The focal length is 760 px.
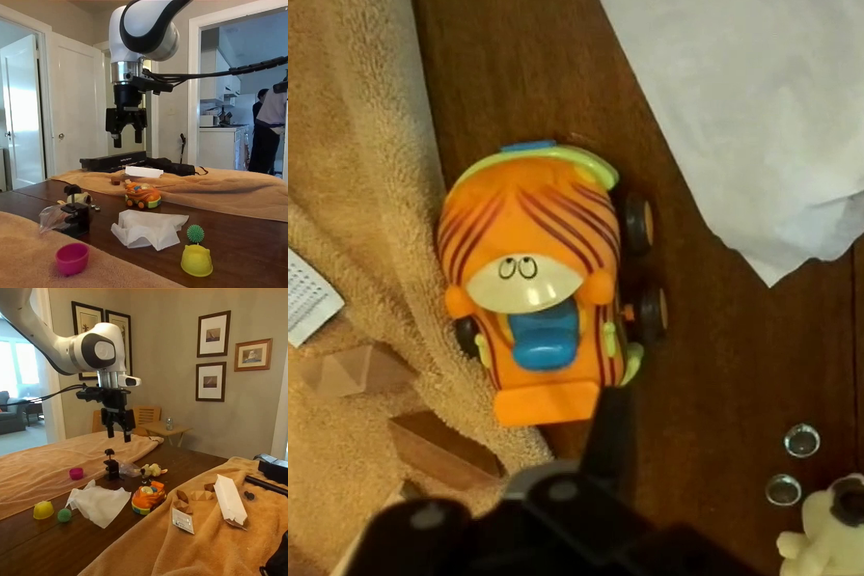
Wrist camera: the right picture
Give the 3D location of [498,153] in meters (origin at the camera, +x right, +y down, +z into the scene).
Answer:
(-0.035, -0.062, 0.366)

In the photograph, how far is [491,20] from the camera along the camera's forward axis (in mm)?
347

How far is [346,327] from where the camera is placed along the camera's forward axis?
38.9 cm

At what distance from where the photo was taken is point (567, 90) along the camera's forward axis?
35.1cm

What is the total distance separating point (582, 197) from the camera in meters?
0.319

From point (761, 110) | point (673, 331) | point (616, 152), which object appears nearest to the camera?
point (761, 110)

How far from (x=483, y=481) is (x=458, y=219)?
143 mm

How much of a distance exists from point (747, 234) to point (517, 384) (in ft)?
0.412

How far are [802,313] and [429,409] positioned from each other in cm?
19.7

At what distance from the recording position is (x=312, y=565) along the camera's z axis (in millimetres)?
457

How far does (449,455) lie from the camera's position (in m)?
0.395

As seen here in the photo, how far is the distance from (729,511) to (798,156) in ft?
0.653

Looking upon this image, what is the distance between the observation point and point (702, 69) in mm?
333

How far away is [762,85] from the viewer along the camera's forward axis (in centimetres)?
32.9

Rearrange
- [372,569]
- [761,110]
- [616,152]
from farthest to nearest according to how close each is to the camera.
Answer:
[616,152] > [761,110] > [372,569]

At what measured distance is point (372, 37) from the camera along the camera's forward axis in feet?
1.132

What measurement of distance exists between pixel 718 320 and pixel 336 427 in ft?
0.687

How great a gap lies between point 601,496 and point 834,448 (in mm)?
305

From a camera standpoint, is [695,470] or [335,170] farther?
[695,470]

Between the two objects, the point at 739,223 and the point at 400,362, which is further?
the point at 400,362

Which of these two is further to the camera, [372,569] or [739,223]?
[739,223]

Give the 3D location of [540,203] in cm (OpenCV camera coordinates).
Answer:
(-1.3, -3.4, 31.7)

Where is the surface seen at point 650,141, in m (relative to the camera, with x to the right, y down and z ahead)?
(0.035, -0.067, 0.352)
